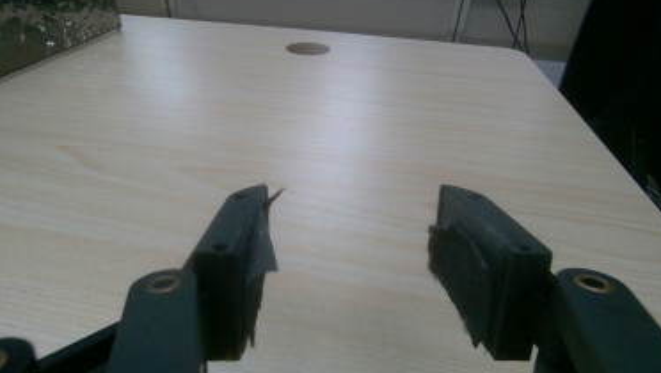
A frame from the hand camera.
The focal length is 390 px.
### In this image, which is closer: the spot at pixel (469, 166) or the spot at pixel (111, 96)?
spot at pixel (469, 166)

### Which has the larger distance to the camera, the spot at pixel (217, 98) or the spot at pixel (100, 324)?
spot at pixel (217, 98)

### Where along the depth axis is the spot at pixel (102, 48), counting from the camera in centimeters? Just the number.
39.9

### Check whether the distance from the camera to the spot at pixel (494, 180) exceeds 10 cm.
yes

